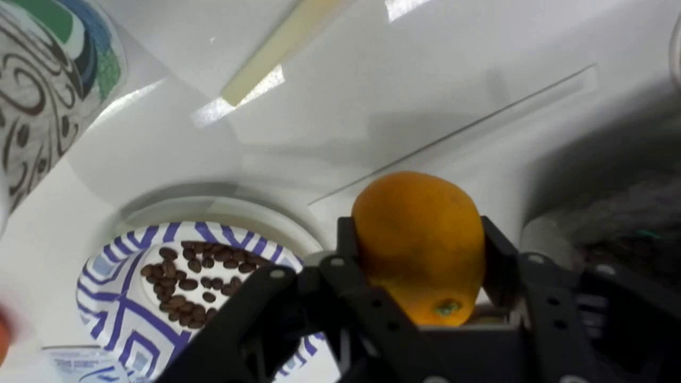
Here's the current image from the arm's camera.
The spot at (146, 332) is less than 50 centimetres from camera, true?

yes

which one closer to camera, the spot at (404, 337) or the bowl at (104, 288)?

the spot at (404, 337)

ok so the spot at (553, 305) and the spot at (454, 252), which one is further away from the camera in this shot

the spot at (454, 252)

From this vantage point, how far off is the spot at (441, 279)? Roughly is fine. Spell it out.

thirteen centimetres

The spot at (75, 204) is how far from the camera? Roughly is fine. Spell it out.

twenty-three centimetres

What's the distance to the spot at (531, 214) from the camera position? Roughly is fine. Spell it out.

twenty-six centimetres

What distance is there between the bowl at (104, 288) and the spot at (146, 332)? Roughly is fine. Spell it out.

six centimetres

